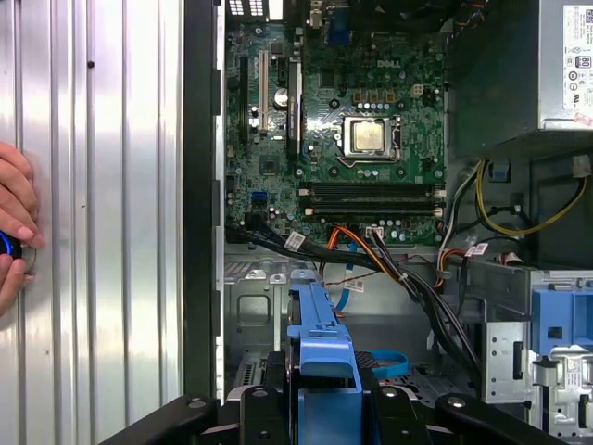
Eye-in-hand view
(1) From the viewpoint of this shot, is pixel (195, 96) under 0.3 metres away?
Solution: yes
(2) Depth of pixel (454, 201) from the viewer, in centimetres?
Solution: 41.1 centimetres or so.
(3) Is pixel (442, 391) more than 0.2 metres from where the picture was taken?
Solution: yes
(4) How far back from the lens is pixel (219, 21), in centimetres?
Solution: Around 25.1 centimetres.
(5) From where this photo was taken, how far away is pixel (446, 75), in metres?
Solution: Maybe 0.416 metres.
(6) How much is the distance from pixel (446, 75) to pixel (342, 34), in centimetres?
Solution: approx 12.8 centimetres
